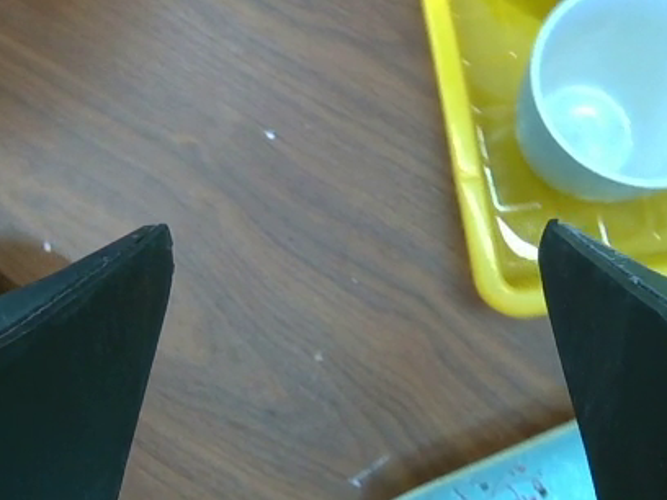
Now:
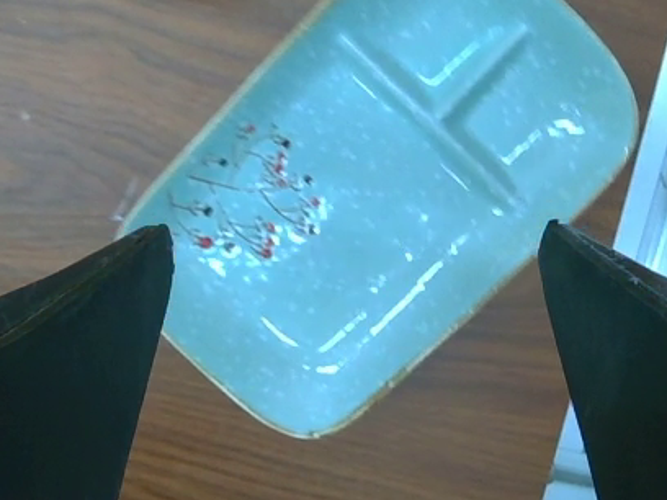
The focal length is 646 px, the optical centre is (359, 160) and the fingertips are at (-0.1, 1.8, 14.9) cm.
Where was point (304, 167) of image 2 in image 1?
out of view
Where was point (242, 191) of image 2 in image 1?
out of view
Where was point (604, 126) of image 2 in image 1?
out of view
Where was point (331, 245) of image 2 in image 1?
out of view
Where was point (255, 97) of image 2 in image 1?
[543, 448]
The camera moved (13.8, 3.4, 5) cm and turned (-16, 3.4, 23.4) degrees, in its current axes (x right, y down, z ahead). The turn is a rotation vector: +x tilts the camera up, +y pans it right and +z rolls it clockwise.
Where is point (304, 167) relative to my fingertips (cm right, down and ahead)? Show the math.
Match in image 1: out of view, so can't triangulate
Estimated depth ≈ 28.6 cm
Right of the camera = (x - centre x) · depth / focal length = (304 - 359) · 28.6 / 646 = -2.4 cm
Down from the camera = (y - centre y) · depth / focal length = (167 - 160) · 28.6 / 646 = 0.3 cm
From the fingertips = (right, down, depth) - fingertips = (-2.4, 0.3, 28.6) - (-0.1, 1.8, 14.9) = (-2.3, -1.5, 13.7) cm
Between the fingers? no
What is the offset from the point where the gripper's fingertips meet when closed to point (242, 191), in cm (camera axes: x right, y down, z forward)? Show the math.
Match in image 1: out of view, so can't triangulate
Estimated depth ≈ 28.7 cm
Right of the camera = (x - centre x) · depth / focal length = (242 - 359) · 28.7 / 646 = -5.2 cm
Down from the camera = (y - centre y) · depth / focal length = (191 - 160) · 28.7 / 646 = 1.4 cm
From the fingertips = (right, down, depth) - fingertips = (-5.2, 1.4, 28.7) - (-0.1, 1.8, 14.9) = (-5.1, -0.4, 13.8) cm
Between the fingers? no
